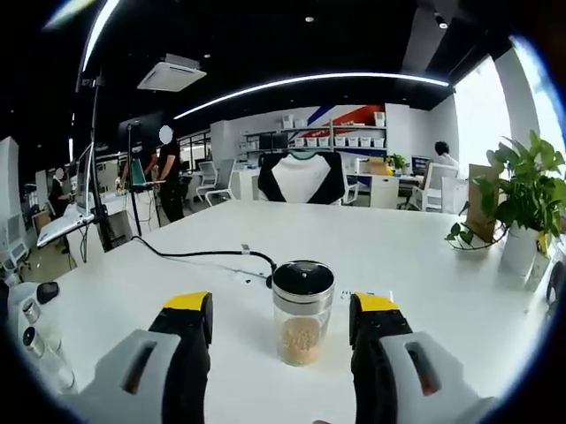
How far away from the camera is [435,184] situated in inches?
56.28

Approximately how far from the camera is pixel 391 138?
3.71 m

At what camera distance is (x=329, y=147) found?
4.38m

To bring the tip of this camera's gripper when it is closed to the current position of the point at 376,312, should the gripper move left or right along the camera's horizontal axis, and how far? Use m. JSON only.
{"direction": "right", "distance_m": 0.037}

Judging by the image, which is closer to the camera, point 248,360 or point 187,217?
point 248,360

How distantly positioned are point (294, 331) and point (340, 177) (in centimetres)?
84.8

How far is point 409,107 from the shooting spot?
332.7cm

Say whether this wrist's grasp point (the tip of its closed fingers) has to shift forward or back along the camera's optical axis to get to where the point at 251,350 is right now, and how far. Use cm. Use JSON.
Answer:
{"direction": "forward", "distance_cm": 5.3}

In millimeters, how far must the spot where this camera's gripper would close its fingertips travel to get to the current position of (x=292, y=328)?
47

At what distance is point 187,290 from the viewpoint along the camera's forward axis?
11.43 inches

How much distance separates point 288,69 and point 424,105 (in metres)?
3.49

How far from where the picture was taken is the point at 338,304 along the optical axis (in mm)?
254

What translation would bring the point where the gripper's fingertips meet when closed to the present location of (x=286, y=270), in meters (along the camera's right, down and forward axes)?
(-0.007, -0.004, 0.027)

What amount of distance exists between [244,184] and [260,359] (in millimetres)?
3259

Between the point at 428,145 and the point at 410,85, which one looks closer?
the point at 410,85

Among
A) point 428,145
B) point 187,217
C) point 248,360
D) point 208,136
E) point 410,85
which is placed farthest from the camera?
point 208,136

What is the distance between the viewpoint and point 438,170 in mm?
1348

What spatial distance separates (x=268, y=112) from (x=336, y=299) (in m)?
5.66

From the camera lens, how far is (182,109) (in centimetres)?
393.7

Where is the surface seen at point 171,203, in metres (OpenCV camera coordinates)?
(-1.266, -0.089, 1.893)

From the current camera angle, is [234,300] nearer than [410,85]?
Yes

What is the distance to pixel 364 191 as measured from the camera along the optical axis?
407.0cm

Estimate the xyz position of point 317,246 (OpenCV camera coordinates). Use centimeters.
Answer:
(9.3, 8.7, 45.5)

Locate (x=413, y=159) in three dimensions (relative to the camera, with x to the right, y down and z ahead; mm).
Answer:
(1996, -780, 2206)

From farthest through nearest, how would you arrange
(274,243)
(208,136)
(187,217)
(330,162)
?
(208,136) > (330,162) > (187,217) > (274,243)

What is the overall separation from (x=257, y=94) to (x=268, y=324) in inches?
208.76

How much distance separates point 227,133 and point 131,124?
13.749 ft
